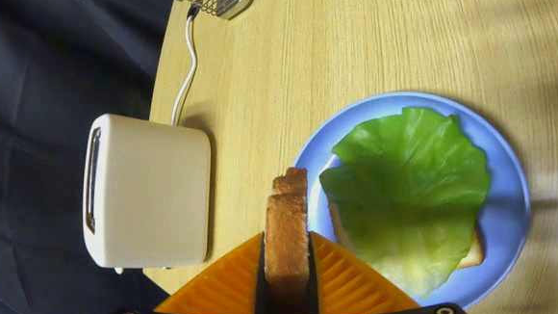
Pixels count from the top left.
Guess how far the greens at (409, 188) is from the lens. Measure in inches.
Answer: roughly 8.5 in
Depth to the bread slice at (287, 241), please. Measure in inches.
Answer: roughly 4.3 in
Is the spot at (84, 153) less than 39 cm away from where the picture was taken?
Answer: no
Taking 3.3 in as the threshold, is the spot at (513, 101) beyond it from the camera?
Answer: yes
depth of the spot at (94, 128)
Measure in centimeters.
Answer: roughly 39.3 cm
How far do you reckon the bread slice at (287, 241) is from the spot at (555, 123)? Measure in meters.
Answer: roughly 0.199 m
